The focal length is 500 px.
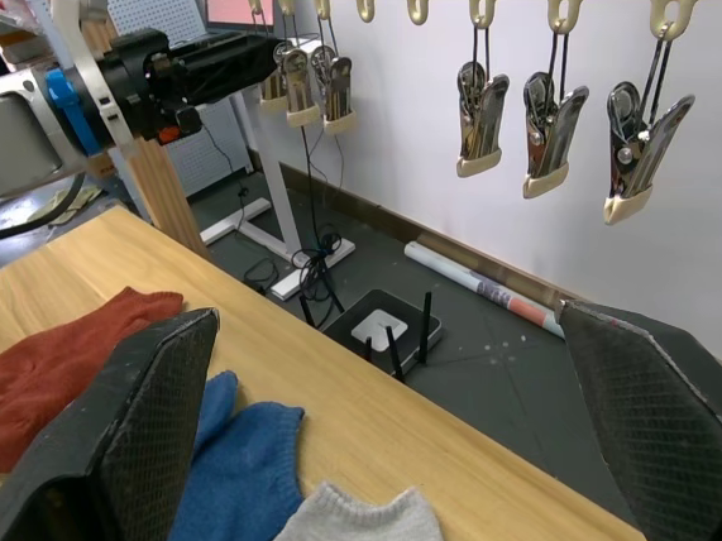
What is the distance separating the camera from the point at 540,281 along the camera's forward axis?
3.893 ft

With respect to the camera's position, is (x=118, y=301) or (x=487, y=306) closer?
(x=118, y=301)

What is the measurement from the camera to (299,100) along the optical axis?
338 millimetres

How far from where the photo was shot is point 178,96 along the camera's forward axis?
29.4cm

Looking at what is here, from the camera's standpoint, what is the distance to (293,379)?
1.324 ft

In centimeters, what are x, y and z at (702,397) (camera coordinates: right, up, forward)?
(4.5, -1.7, 6.6)

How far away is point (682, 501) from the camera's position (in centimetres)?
6.9

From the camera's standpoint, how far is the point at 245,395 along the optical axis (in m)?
0.39

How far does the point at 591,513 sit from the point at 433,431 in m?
0.11

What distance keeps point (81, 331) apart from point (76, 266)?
164 millimetres

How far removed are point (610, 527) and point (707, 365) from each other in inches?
10.29

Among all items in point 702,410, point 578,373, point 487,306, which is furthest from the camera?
point 487,306

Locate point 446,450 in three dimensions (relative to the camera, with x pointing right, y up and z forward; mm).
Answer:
(58, -122, 337)

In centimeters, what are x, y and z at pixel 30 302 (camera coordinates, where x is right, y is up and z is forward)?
(-36.8, -3.6, 53.3)

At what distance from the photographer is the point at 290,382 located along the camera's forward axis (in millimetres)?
403

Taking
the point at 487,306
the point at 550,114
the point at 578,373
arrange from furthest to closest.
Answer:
1. the point at 487,306
2. the point at 550,114
3. the point at 578,373

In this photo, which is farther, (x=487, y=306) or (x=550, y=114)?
(x=487, y=306)

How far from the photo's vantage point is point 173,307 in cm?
46.9

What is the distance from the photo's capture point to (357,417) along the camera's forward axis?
0.37 m

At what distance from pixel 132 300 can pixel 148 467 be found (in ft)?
1.48

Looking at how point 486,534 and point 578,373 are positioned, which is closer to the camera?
point 578,373

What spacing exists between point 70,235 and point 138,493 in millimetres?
666

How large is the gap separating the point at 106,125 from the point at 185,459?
252 millimetres
